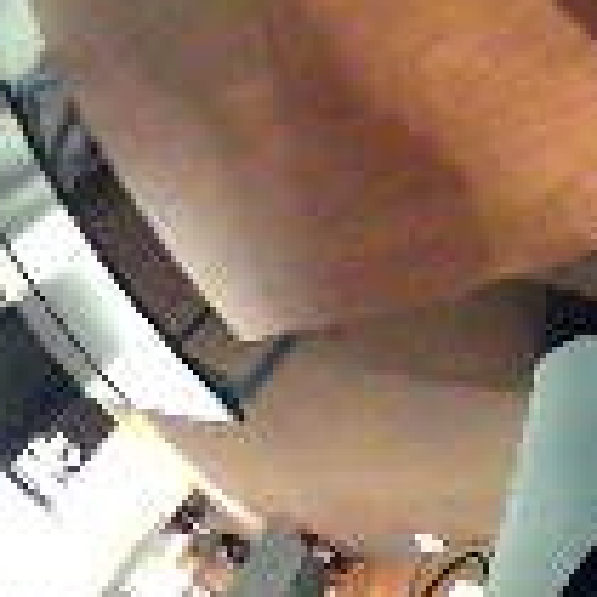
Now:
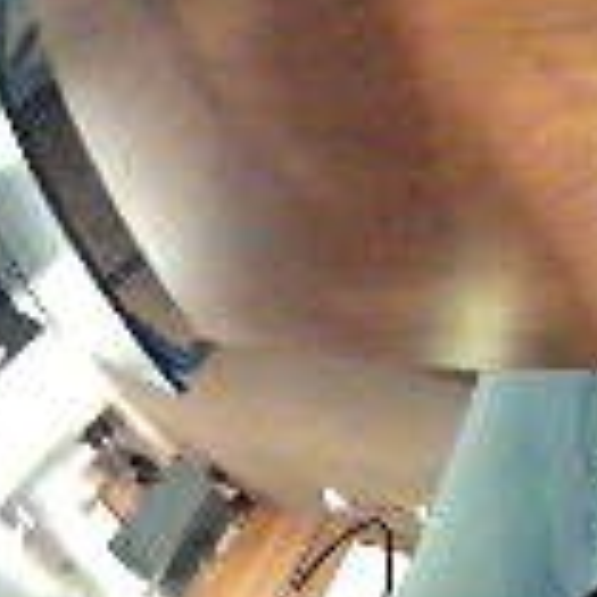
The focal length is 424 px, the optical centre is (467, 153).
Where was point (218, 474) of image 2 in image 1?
[310, 538]
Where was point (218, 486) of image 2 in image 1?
[313, 551]
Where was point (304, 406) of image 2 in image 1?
[379, 447]
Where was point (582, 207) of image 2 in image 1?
[476, 117]
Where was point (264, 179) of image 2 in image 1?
[260, 165]
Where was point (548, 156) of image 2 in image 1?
[439, 83]
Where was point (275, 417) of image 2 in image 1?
[354, 465]
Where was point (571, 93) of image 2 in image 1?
[438, 32]
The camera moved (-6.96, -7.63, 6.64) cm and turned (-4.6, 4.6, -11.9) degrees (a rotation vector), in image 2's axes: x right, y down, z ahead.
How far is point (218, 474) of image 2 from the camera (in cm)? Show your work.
Same point in image 1: (310, 538)
Lens distortion: too large to triangulate
Estimated depth ~ 372.2 cm
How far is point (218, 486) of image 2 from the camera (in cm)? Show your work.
Same point in image 1: (313, 551)
Lens distortion: too large to triangulate
Estimated depth ~ 355.8 cm
